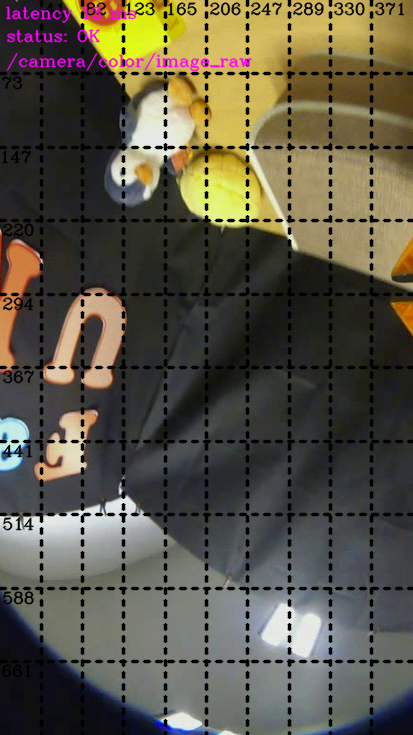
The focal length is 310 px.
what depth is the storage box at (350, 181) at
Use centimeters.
About 17.8 centimeters.
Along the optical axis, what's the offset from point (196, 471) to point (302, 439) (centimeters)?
Just about -23.8 centimeters.
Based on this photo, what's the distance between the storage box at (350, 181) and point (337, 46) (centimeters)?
17.4 centimeters or so.
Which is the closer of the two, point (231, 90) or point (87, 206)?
Point (231, 90) is nearer.
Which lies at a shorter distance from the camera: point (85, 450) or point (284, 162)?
Point (284, 162) is nearer the lens.
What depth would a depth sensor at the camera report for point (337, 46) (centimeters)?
That's 14.7 centimeters.
